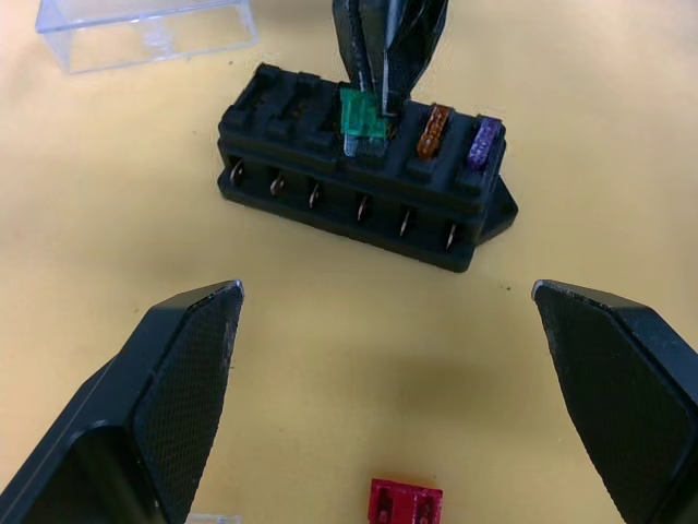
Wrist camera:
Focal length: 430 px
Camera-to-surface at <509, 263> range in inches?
approx. 5.7 inches
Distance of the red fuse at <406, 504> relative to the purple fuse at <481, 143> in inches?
approx. 4.0 inches
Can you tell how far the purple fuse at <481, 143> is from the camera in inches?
approx. 5.0 inches
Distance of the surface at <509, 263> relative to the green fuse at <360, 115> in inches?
approx. 2.8 inches
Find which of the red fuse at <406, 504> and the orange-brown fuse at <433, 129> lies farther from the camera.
the orange-brown fuse
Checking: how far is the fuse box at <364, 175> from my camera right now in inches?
approx. 5.1 inches
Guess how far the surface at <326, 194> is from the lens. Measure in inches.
approx. 5.7 inches
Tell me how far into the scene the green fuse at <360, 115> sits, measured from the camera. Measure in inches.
approx. 4.9 inches
